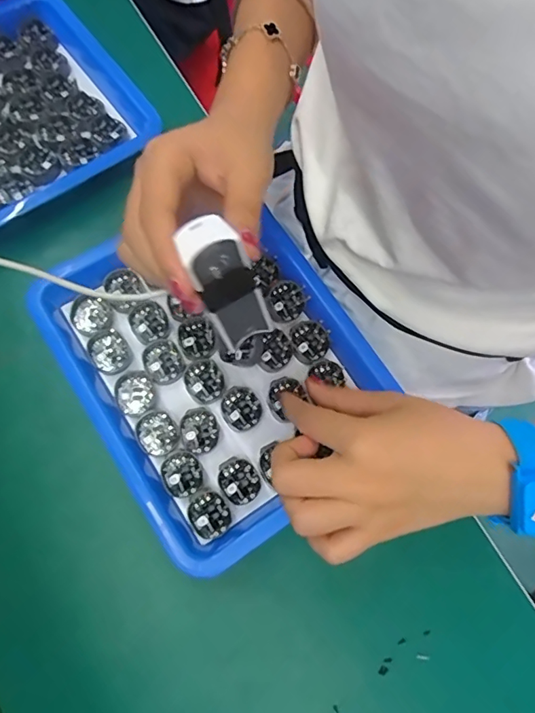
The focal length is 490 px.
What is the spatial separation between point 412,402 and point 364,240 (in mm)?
98

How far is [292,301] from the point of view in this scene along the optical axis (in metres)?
0.35

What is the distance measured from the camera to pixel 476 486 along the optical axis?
0.26m

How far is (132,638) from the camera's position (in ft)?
0.97

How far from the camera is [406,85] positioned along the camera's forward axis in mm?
193

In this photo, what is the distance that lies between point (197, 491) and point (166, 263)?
0.15 meters

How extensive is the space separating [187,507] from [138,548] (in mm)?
46

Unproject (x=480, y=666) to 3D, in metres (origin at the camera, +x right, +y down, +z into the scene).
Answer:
(0.129, 0.188, 0.299)

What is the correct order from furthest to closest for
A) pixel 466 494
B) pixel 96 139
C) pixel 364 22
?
pixel 96 139 > pixel 466 494 > pixel 364 22

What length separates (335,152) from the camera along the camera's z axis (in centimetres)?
31.1

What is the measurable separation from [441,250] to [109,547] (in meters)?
0.26

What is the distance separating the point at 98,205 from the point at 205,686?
328 millimetres

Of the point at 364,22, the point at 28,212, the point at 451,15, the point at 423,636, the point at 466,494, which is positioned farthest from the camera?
the point at 28,212

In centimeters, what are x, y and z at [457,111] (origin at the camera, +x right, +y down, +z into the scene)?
(7.0, -9.0, 18.2)

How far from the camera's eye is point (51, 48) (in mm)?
396

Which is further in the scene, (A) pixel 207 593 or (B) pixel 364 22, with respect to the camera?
(A) pixel 207 593

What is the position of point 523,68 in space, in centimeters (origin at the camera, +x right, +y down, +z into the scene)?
(8.3, -9.4, 16.0)

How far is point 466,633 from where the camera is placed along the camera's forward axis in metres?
0.30

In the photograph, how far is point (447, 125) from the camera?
0.618ft

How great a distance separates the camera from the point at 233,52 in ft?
1.00

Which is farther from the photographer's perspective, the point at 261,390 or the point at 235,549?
the point at 261,390

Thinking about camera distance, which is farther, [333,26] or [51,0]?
[51,0]

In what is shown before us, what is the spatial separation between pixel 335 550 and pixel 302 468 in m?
0.05
